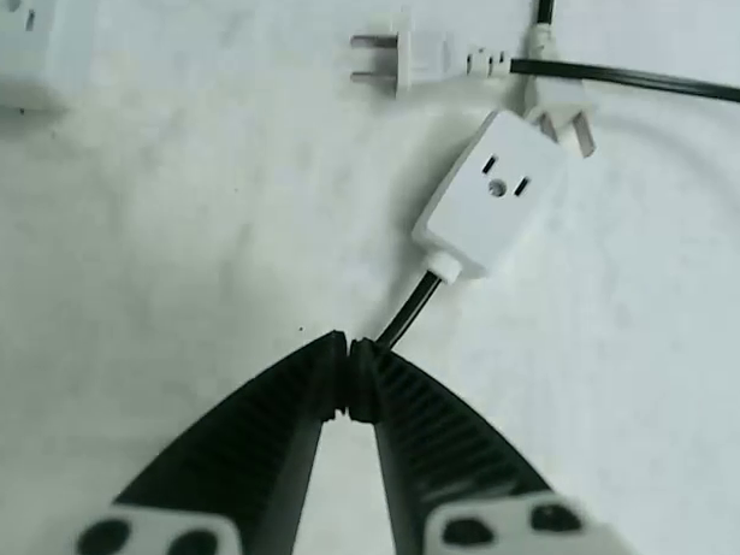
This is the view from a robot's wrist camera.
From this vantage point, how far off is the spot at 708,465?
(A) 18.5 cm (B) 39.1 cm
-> (A)
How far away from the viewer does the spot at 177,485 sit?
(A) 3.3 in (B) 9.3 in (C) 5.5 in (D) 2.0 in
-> (A)
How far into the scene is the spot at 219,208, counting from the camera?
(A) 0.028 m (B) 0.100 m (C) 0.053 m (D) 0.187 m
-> (D)
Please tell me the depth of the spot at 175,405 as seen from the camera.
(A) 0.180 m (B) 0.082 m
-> (A)
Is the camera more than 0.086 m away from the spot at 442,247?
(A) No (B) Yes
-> (B)
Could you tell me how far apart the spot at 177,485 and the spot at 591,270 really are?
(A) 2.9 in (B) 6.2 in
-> (B)
